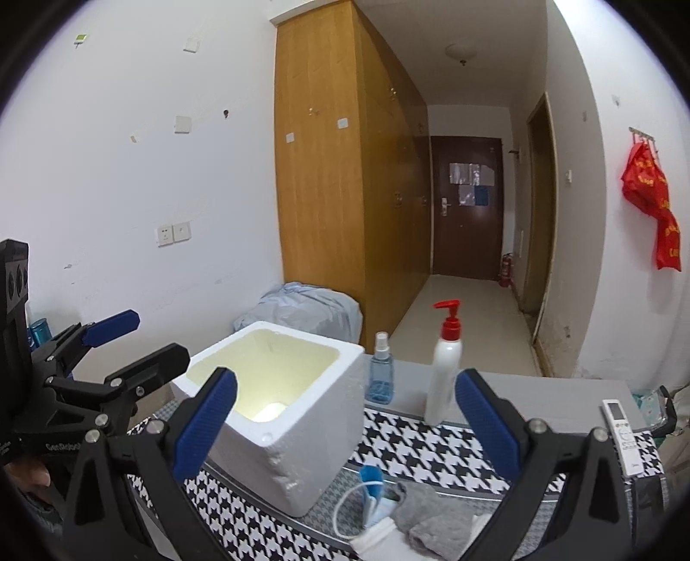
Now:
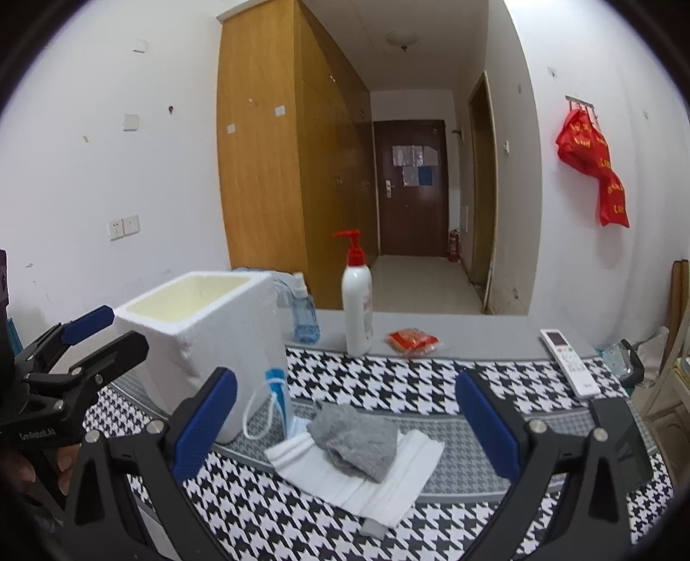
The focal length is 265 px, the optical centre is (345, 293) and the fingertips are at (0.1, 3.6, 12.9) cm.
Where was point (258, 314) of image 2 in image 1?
[347, 395]
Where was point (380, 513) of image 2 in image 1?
out of view
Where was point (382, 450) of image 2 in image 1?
[459, 535]
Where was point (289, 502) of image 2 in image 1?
out of view
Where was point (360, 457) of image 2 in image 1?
[440, 544]
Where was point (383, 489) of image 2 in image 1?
out of view
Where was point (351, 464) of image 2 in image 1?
[430, 549]
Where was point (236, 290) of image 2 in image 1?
[327, 374]
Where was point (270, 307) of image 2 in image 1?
[358, 384]
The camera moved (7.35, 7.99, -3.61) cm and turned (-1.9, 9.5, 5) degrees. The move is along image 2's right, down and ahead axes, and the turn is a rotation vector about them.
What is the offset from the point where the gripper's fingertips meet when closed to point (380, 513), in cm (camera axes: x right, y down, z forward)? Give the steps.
Same point in image 1: out of view, so can't triangulate
Depth by eye ≈ 17.0 cm
Right of the camera ≈ 3.0 cm
Down from the camera ≈ 19.2 cm
From the fingertips = (right, down, depth) - fingertips = (3.0, 19.2, 17.0) - (0.1, 3.6, 12.9) = (2.9, 15.6, 4.1) cm
Is that point where the fingertips would close? no
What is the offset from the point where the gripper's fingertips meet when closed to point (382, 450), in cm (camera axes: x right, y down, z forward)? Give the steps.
Same point in image 1: (459, 535)
Lens distortion: too large to triangulate
Depth by eye ≈ 23.0 cm
Right of the camera ≈ 3.7 cm
Down from the camera ≈ 15.7 cm
From the fingertips = (right, down, depth) - fingertips = (3.7, 15.7, 23.0) - (0.1, 3.6, 12.9) = (3.6, 12.1, 10.1) cm
Is that point where the fingertips would close? no
